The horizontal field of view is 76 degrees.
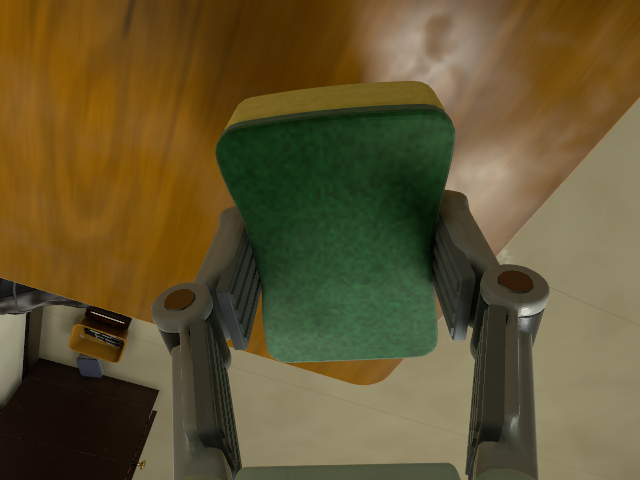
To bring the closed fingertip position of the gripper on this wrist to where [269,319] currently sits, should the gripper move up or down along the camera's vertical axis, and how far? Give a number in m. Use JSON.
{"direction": "down", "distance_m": 0.026}

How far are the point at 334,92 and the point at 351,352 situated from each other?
0.093 metres

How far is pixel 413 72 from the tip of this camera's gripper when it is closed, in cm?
12.3

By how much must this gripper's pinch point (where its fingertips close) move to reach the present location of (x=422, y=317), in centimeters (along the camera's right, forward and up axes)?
(2.8, 0.6, -2.4)

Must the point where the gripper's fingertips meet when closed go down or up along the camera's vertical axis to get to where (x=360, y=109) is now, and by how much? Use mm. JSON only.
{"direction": "up", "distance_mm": 36}

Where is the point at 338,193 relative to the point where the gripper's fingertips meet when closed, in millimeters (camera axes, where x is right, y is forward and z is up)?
(-2, -21, 16)

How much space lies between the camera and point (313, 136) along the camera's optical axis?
10.6cm

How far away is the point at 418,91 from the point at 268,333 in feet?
0.313

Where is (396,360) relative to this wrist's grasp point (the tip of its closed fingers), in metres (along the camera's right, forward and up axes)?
(0.056, 0.207, -0.098)

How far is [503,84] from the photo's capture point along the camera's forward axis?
0.213 meters

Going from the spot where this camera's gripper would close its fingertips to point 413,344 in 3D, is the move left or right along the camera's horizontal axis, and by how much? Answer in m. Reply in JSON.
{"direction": "right", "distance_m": 0.027}

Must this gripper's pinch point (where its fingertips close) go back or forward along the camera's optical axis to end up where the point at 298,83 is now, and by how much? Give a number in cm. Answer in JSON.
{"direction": "forward", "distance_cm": 7.9}

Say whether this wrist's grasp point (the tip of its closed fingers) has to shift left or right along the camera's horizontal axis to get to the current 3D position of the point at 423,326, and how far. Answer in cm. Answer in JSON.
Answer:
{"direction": "right", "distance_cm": 2.9}

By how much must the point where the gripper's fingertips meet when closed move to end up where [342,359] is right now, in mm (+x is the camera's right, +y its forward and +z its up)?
(1, 22, -44)

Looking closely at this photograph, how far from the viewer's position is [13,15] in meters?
0.199

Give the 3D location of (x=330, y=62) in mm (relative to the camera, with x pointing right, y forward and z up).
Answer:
(5, 209, 90)

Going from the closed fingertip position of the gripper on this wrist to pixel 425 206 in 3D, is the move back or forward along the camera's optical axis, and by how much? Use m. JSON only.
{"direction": "back", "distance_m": 0.020}

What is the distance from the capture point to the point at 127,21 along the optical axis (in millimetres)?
200

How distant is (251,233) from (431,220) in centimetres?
5.3

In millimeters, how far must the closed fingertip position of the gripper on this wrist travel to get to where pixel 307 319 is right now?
30
